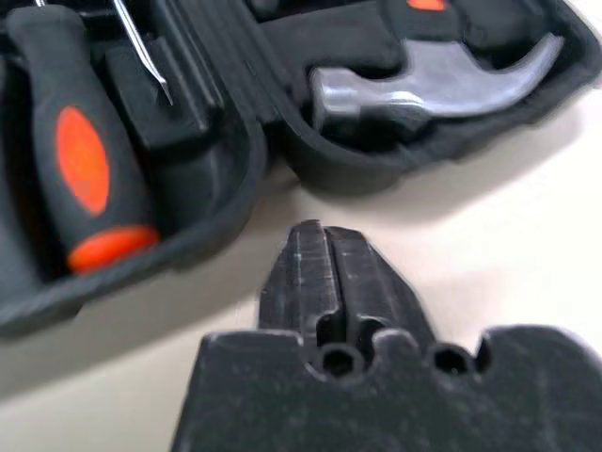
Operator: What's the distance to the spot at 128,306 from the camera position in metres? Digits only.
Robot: 0.109
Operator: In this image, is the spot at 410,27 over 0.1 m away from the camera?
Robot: yes
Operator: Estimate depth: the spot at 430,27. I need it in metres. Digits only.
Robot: 0.153
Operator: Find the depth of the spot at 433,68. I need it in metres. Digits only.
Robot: 0.142
